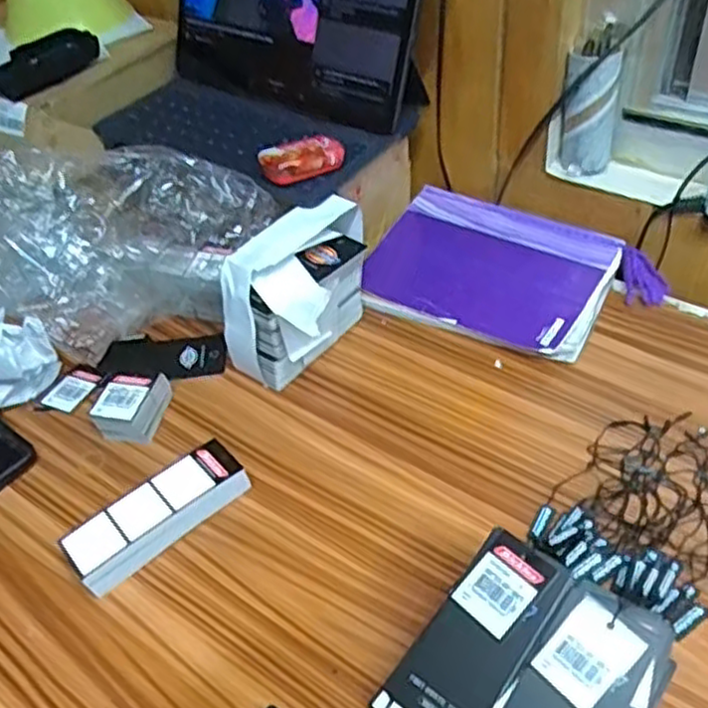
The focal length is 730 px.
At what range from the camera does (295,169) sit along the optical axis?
59.4 centimetres

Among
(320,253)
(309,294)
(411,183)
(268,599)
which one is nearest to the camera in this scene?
(268,599)

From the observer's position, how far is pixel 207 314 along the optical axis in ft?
2.162

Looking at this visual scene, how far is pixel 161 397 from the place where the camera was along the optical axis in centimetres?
56.5

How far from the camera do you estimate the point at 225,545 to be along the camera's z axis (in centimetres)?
49.3

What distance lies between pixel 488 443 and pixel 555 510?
0.071 metres

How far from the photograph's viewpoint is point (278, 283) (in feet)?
1.771

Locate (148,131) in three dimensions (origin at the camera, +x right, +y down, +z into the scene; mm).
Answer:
(-192, -208, 687)

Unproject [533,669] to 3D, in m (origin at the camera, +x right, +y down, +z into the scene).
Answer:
(0.092, 0.162, 0.377)

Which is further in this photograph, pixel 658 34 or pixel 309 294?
pixel 658 34

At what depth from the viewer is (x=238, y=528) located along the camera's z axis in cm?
50.1

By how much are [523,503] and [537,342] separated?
5.69 inches

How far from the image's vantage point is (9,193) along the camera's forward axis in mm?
590

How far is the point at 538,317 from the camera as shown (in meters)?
0.600

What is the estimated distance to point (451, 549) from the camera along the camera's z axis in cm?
47.2

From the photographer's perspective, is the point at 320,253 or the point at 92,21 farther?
the point at 92,21

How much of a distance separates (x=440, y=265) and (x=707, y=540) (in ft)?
1.032

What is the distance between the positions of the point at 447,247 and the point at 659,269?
0.601 ft

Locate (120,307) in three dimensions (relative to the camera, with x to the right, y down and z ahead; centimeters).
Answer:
(-17.8, -3.5, 55.9)

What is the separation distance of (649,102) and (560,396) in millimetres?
276

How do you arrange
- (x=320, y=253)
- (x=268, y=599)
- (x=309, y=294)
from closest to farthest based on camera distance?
(x=268, y=599) < (x=309, y=294) < (x=320, y=253)

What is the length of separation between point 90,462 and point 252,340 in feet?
0.495

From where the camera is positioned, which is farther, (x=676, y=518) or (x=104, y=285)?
(x=104, y=285)
